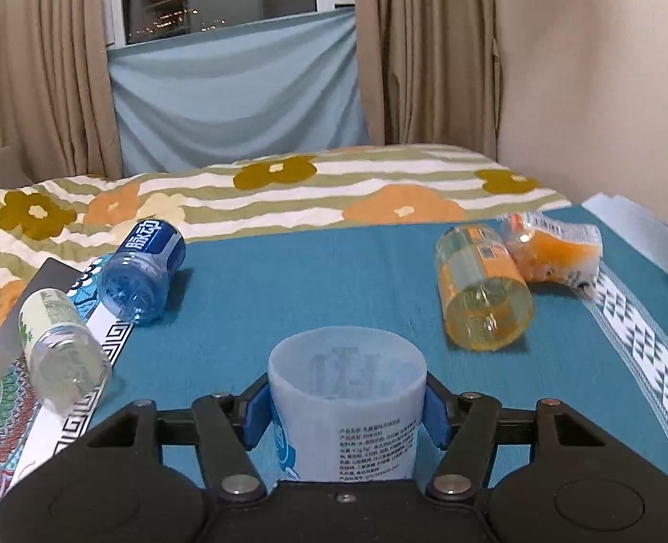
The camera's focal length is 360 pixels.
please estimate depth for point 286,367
Roughly 12.1 cm.
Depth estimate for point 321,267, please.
Maybe 33.0 cm.
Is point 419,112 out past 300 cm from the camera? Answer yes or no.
No.
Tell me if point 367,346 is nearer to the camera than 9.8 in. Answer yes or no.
Yes.
